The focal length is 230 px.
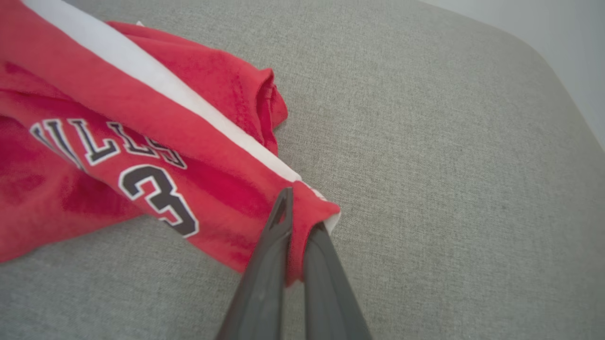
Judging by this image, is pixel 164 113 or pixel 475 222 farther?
pixel 475 222

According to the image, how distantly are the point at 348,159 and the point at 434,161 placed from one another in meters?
0.06

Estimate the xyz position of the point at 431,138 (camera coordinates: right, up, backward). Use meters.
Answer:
(0.090, 0.035, -0.160)

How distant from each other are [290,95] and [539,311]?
0.20m

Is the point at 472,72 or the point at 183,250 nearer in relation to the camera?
the point at 183,250

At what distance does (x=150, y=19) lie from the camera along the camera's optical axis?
0.547 feet

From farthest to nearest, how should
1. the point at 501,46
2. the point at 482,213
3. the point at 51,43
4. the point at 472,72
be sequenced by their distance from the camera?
1. the point at 501,46
2. the point at 472,72
3. the point at 482,213
4. the point at 51,43

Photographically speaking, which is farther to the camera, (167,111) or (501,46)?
(501,46)

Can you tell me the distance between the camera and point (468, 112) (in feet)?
0.59

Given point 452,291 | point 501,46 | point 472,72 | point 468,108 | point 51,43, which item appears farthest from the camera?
point 501,46

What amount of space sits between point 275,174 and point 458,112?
0.524ft

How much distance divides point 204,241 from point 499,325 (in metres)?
0.16

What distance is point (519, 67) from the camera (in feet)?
0.78

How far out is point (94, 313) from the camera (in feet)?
0.33

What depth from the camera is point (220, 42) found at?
0.17 metres

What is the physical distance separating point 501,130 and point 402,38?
0.12 m

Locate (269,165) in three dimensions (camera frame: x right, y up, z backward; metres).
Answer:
(-0.016, 0.011, -0.111)

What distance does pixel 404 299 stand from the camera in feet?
0.39

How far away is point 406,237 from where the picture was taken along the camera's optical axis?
0.427ft

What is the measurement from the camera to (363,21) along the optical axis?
0.21 metres

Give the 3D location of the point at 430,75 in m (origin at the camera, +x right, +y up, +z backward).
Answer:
(0.107, 0.095, -0.192)

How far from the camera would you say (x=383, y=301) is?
117 millimetres

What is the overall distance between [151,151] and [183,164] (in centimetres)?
1.3
